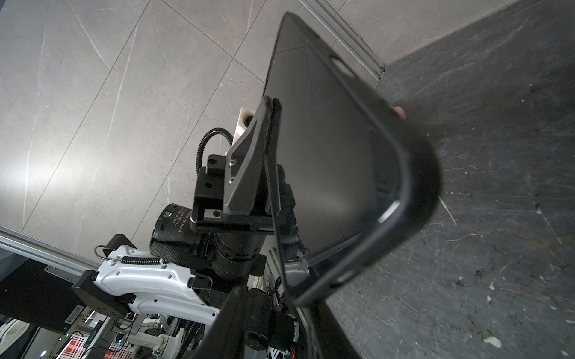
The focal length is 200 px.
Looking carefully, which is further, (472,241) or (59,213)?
(59,213)

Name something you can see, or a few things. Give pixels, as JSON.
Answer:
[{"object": "phone", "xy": [326, 140]}]

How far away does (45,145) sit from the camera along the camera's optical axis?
0.533 meters

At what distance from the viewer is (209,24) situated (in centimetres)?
59.1

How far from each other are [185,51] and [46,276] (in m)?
0.736

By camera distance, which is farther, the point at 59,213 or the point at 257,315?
the point at 59,213

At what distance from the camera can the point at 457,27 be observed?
18.54 inches

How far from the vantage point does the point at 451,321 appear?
0.237 metres

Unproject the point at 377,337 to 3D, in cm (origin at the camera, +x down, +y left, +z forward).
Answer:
(21.7, -14.8, 29.6)

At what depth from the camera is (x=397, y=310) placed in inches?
11.48

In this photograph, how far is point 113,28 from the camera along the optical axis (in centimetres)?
53.8

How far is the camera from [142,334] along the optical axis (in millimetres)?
979

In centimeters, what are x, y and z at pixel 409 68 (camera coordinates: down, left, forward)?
(-28.3, -36.2, 54.9)

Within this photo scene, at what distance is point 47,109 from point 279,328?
76.4 centimetres

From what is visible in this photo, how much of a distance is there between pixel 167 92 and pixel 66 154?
312mm

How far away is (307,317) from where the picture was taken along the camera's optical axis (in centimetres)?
8.4

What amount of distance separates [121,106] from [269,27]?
491 millimetres

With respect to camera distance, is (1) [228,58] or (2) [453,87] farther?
(1) [228,58]
